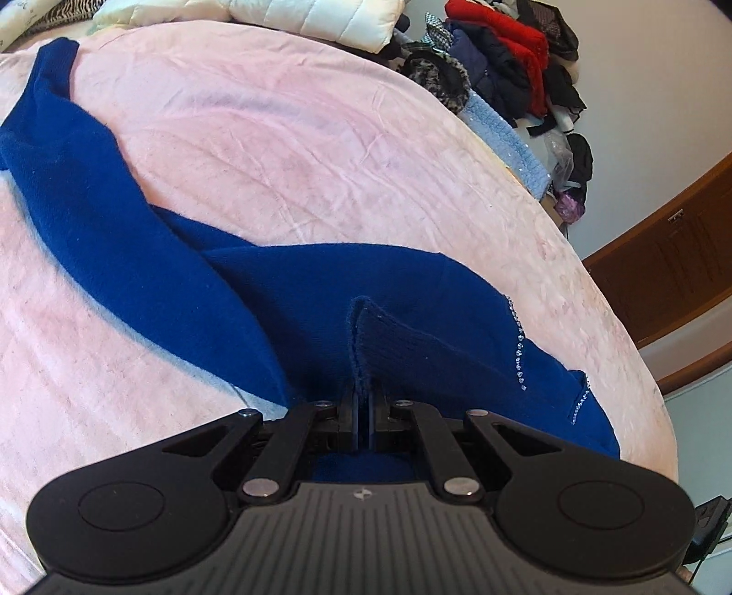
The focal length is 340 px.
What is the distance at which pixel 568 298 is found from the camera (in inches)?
16.63

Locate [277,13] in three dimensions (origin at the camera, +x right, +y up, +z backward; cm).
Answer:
(-12.2, 41.5, -34.9)

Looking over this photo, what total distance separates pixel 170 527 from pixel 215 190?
7.74 inches

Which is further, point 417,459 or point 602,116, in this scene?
point 602,116

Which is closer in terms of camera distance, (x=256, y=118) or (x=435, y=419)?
(x=435, y=419)

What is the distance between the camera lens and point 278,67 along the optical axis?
0.967ft

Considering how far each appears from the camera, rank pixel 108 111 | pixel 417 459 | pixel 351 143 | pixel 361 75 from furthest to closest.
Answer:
pixel 361 75 → pixel 351 143 → pixel 108 111 → pixel 417 459

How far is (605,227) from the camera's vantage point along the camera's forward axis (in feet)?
5.732

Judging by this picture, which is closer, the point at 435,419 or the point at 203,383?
the point at 435,419

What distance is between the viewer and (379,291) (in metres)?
0.214

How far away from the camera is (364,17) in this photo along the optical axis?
1.225ft

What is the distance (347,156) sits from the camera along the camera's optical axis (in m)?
0.283

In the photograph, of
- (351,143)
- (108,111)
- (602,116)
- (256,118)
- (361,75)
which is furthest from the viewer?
(602,116)

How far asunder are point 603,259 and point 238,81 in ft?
7.502

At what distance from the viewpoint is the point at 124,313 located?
13.4 cm

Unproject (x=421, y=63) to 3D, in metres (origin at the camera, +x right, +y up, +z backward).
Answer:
(0.108, 0.432, -0.504)

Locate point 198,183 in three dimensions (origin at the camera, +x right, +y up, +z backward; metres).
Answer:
(-0.103, 0.074, -0.189)

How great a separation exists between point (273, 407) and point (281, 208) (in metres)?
0.130

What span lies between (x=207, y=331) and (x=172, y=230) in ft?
0.213

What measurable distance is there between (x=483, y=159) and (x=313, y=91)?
0.969 ft

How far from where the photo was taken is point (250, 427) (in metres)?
0.084

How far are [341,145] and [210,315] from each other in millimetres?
209

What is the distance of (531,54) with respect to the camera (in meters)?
1.022
